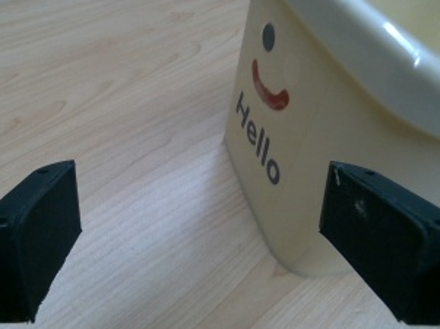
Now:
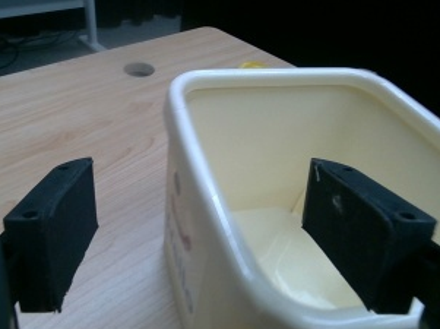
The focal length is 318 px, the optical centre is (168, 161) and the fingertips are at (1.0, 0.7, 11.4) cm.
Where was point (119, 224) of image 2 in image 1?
[176, 121]
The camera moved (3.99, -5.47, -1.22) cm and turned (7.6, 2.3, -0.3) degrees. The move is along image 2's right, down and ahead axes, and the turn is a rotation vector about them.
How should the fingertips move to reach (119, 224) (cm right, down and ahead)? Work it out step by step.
In image 1: (176, 121)
Lens distortion: small
Without the rotation = (176, 121) rotated by (-7.6, -2.3, 0.3) degrees = (163, 163)
Parallax in y = 163 - 224 = -61 px
Pixels from centre = 163 - 161 = 2 px
Depth = (focal length · move down - pixels from centre · move ahead) / parallax = (318 · (-5.47) - 2 · (-1.22)) / (-61) = (-1739.46 - (-2.44)) / (-61) = -1737.02 / (-61) = 28.5 cm
Right of the camera = (x - centre x) · depth / focal length = (119 - 168) · 28.5 / 318 = -4.4 cm
Down from the camera = (y - centre y) · depth / focal length = (224 - 161) · 28.5 / 318 = 5.6 cm
From the fingertips = (right, down, depth) - fingertips = (-4.4, 5.6, 28.5) - (1.0, 0.7, 11.4) = (-5.4, 4.9, 17.1) cm
Between the fingers? no
